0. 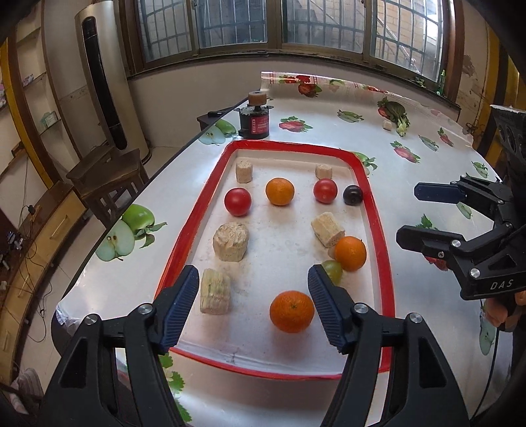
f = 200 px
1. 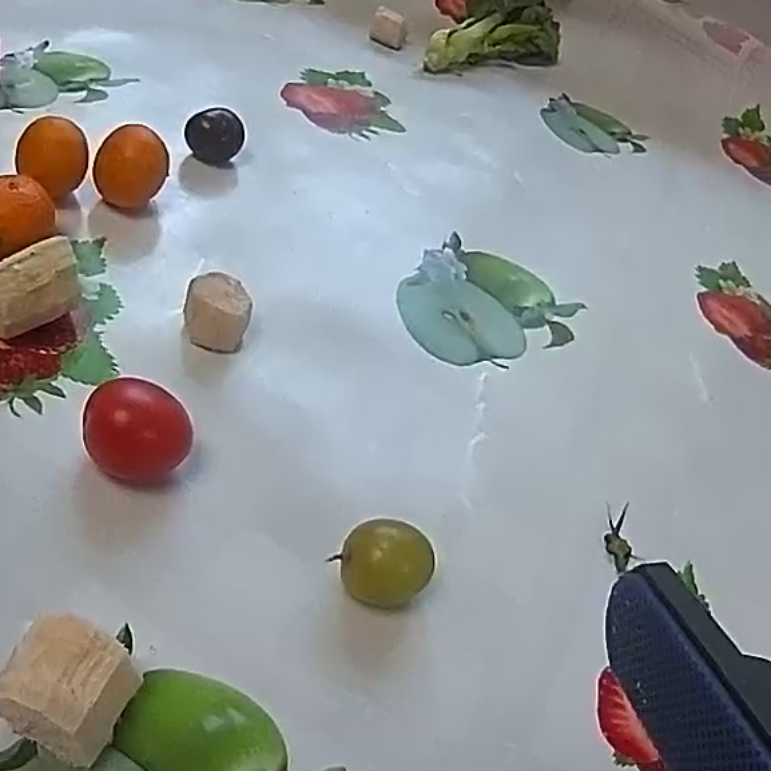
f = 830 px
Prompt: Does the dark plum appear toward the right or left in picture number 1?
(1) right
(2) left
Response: (2) left

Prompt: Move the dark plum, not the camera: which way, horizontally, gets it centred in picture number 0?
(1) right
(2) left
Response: (2) left

